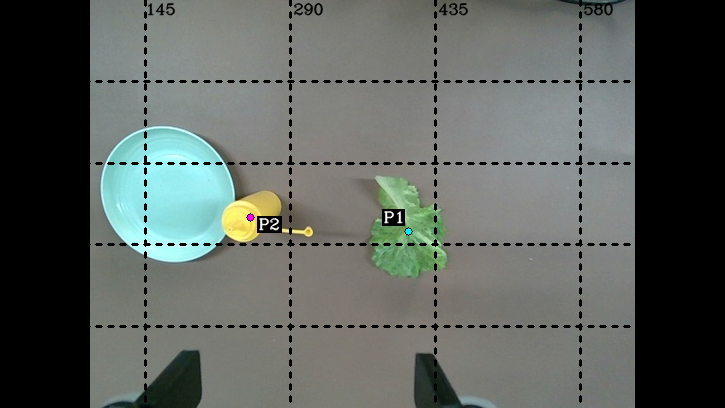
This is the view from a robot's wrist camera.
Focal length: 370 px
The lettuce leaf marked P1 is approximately 10.8 cm in width.
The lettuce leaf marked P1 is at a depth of 53.6 cm.
